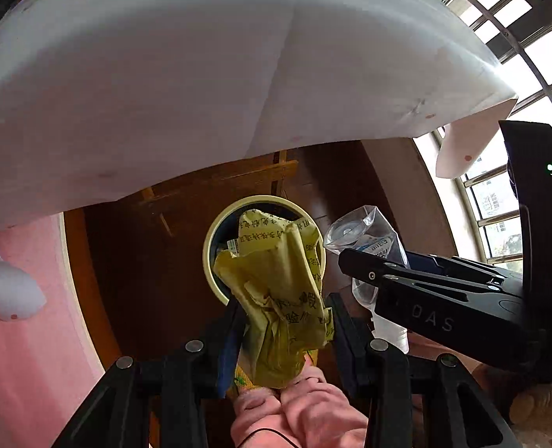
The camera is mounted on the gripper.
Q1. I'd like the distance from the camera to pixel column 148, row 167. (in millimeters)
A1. 150 mm

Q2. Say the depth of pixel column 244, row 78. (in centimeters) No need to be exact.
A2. 10 cm

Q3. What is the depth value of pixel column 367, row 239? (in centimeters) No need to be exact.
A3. 15 cm

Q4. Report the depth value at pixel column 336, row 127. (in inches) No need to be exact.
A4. 7 in

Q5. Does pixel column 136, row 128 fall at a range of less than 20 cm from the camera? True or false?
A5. True

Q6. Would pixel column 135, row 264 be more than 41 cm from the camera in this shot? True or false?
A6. True

